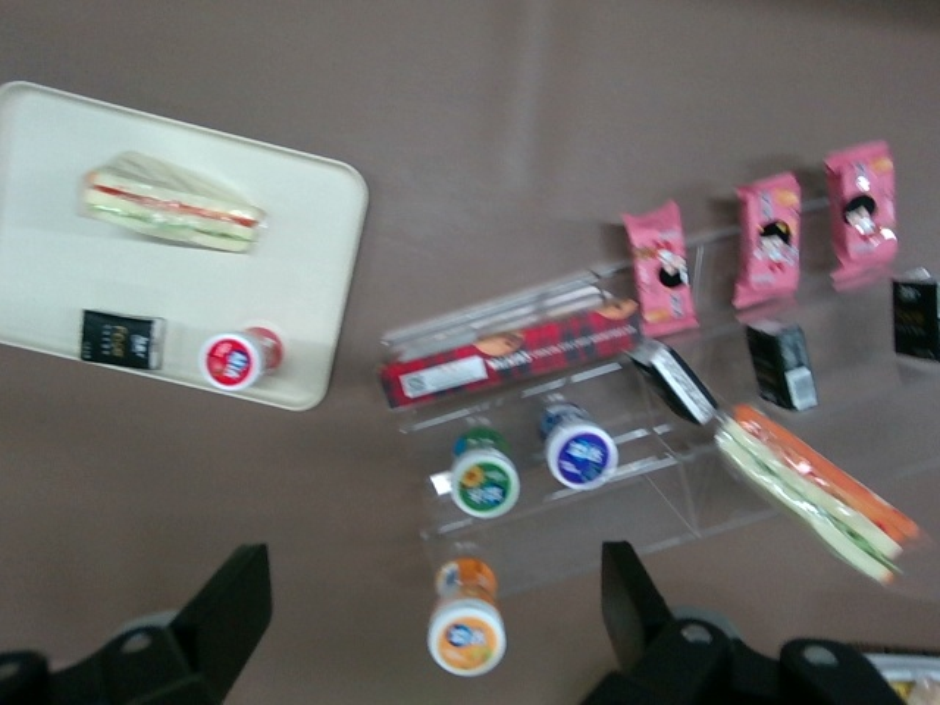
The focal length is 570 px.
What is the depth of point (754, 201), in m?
0.534
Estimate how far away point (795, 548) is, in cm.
65.8
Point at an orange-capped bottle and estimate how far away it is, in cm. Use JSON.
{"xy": [467, 633], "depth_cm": 41.0}
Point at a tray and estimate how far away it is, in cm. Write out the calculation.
Pixel: (44, 265)
Opposite edges: (133, 371), (190, 125)
Size in pixels = sqrt((190 - 133)**2 + (371 - 125)**2) = 253 px
Actual size ~ 26.0 cm
Depth = focal length * actual size / size in pixels = 570 * 26.0 / 253 = 58.6 cm
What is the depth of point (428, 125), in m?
0.578
